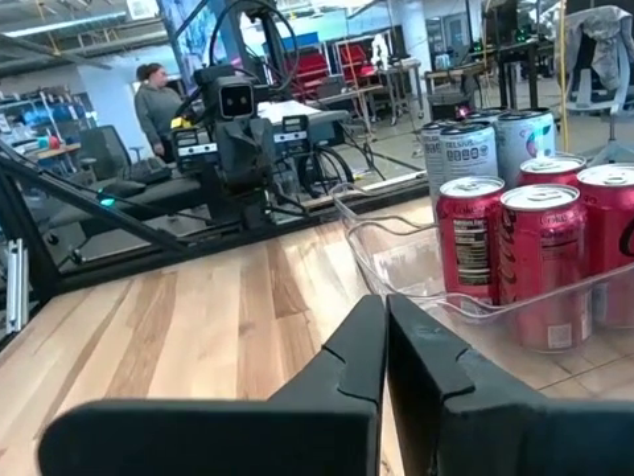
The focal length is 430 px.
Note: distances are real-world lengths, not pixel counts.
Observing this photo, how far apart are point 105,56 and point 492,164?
520.3 centimetres

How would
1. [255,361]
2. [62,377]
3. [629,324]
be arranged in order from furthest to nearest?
[62,377]
[255,361]
[629,324]

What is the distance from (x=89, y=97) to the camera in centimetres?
471.1

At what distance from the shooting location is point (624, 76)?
2.727 metres

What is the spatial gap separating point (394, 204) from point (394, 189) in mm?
49

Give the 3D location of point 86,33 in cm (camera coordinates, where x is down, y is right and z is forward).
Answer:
(-213.4, -240.4, 460.5)

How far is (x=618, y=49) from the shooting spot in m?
2.659

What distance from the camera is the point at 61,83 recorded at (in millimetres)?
4654

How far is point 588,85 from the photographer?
9.692 feet

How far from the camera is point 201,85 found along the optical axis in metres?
0.600

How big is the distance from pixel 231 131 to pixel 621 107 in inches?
129.43

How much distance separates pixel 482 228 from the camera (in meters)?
0.346

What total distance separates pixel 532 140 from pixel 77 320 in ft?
2.080

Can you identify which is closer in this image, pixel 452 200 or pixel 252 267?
pixel 452 200

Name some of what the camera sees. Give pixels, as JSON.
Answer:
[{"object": "person", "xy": [155, 91]}]

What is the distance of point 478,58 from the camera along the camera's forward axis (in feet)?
15.287

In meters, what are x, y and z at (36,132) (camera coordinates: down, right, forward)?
(-1.070, -2.853, 4.513)

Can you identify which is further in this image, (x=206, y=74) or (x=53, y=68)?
(x=53, y=68)
